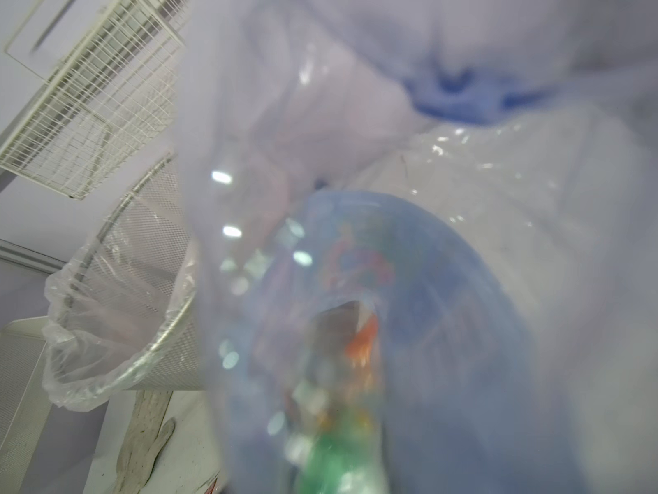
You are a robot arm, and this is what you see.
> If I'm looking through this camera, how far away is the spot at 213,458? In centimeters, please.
About 47.3 cm
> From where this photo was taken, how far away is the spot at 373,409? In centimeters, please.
About 11.3 cm
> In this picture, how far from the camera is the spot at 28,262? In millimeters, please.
About 696 mm
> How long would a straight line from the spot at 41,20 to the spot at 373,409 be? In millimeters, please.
About 555 mm
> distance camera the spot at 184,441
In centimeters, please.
About 52.0 cm
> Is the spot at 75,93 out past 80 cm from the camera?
Nope
